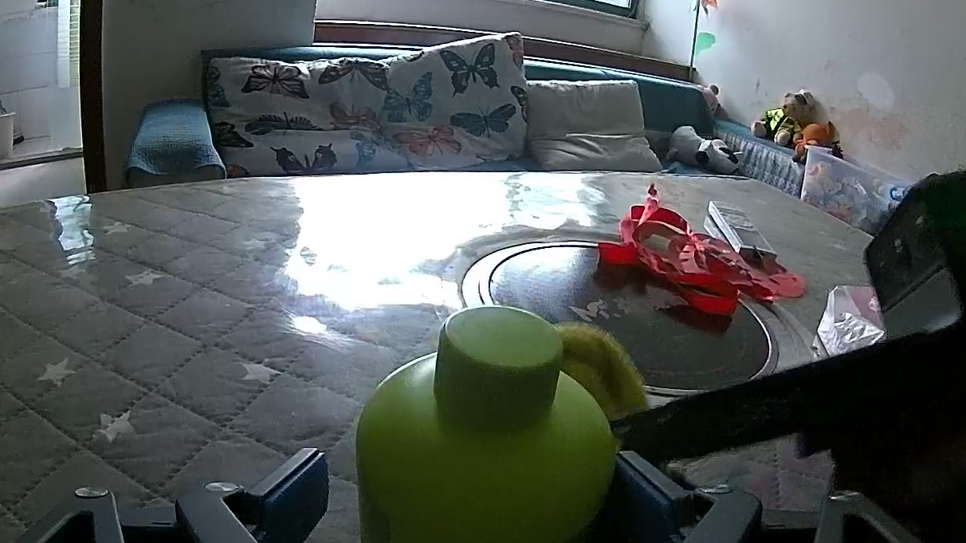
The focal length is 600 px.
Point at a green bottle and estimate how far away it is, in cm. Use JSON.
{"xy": [484, 473], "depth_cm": 10.6}
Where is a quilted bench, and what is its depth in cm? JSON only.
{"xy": [110, 313], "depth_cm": 33.0}
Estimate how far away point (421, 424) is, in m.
0.113
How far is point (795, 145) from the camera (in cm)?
221.5
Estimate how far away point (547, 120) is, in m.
2.090
